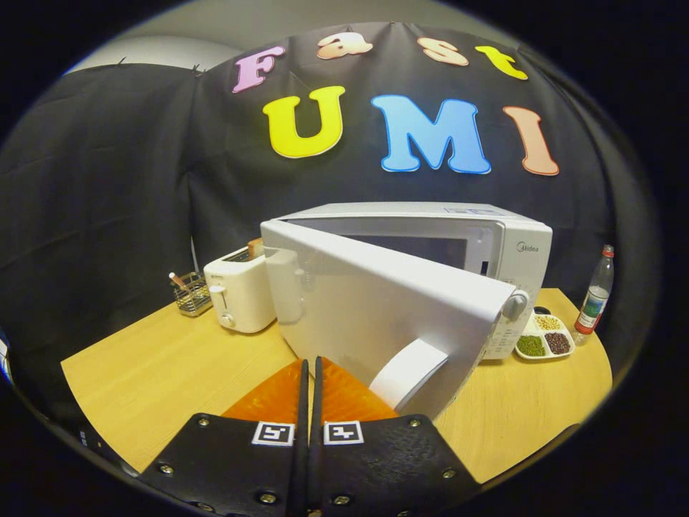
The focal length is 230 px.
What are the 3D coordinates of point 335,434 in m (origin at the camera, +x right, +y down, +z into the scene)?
(-0.001, 0.070, 0.060)

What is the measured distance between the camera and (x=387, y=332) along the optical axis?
0.138 meters

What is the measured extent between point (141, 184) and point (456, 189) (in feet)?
3.602

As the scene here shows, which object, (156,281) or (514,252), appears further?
(156,281)

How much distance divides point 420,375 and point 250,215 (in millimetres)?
835

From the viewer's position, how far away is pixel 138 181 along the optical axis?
59.4 centimetres

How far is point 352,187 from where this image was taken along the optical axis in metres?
0.673

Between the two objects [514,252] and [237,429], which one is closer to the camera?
[237,429]

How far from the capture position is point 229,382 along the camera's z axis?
0.286m

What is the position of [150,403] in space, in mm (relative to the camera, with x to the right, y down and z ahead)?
(-299, 266, 200)

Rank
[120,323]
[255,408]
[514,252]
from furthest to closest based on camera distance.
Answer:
[120,323] > [514,252] > [255,408]

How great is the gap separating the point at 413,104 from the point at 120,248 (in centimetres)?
114.4

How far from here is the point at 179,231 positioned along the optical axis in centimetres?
82.1

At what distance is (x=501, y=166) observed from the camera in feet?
1.715

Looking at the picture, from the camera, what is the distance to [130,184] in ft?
1.853

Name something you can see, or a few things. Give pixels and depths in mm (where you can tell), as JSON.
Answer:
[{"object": "half-open microwave door", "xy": [380, 301], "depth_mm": 140}, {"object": "counter", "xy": [158, 374], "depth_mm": 274}, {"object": "divided dish", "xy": [543, 338]}, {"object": "handle", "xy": [407, 374]}, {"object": "white toaster", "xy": [240, 298], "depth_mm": 385}, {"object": "wire rack", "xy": [191, 294]}]

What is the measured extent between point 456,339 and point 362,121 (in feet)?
2.360

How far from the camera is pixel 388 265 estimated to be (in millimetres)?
137
